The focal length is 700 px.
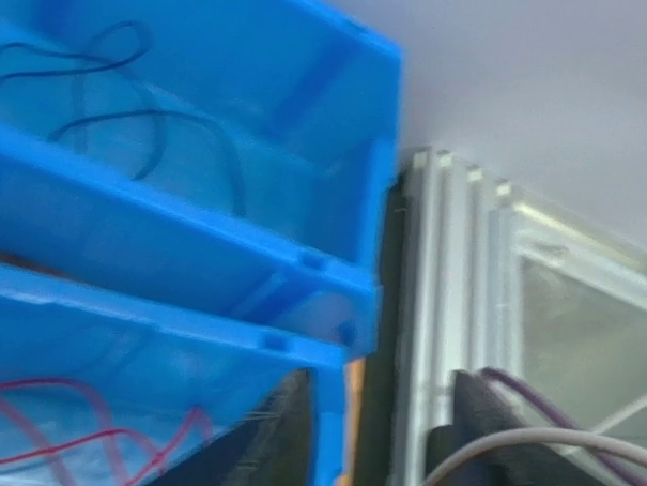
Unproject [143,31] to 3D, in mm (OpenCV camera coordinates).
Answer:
(-94, -111, 388)

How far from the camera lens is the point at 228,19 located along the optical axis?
0.372 metres

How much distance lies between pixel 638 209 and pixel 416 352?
0.254m

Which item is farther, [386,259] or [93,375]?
[386,259]

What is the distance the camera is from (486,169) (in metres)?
0.549

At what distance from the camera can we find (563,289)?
53.8 centimetres

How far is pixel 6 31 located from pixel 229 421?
0.238 metres

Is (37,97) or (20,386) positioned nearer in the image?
(20,386)

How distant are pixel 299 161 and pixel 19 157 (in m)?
0.225

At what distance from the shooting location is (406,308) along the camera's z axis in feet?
1.544

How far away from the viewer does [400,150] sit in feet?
1.766

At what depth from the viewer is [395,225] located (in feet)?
1.670

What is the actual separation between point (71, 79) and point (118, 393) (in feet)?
0.588

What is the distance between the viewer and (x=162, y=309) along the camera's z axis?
10.10 inches

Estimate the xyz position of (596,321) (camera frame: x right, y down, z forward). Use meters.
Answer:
(0.222, 0.064, 0.543)

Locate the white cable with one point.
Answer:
(530,437)

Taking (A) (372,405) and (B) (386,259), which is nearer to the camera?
(A) (372,405)

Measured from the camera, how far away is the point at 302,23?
14.44 inches
